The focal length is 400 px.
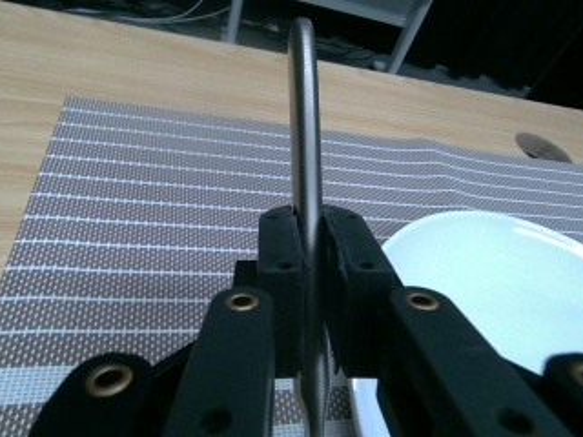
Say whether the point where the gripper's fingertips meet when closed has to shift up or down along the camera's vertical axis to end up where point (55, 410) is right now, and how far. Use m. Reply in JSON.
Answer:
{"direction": "down", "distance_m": 0.017}

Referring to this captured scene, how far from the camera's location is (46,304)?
0.444ft

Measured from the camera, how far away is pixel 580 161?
0.343m

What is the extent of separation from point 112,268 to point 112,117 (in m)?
0.098

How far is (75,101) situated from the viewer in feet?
0.689

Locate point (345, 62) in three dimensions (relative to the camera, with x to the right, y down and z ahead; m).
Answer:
(0.237, -0.698, 1.787)

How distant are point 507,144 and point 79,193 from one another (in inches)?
12.26

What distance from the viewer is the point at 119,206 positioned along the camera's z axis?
173 mm

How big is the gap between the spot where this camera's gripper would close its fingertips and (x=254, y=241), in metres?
0.072

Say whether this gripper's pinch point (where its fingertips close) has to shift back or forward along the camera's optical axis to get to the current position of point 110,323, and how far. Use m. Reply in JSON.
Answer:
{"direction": "forward", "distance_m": 0.024}

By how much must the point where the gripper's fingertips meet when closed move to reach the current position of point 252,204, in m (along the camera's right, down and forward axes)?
(-0.023, -0.015, 0.084)

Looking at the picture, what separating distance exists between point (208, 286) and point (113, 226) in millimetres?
49

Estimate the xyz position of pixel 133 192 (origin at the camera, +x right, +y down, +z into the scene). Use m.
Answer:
(-0.074, -0.012, 0.181)

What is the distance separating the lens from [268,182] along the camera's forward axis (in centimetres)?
21.2

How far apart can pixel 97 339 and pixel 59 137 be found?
11.1 cm

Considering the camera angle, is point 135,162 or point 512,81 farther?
point 512,81

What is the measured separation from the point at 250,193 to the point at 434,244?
9.4 centimetres

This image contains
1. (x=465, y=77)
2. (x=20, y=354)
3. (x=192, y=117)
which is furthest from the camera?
(x=465, y=77)

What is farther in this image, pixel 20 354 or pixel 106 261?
pixel 106 261

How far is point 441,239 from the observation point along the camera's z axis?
0.200 meters

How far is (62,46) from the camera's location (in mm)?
240

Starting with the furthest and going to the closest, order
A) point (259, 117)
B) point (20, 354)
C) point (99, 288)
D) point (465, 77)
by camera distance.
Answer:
point (465, 77) > point (259, 117) > point (99, 288) > point (20, 354)

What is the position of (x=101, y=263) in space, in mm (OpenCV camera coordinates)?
(-76, 18, 152)

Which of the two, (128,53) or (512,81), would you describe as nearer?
(128,53)

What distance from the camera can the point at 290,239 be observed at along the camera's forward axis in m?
0.088

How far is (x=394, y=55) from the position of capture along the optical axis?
5.617 feet

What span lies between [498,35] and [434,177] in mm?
2195
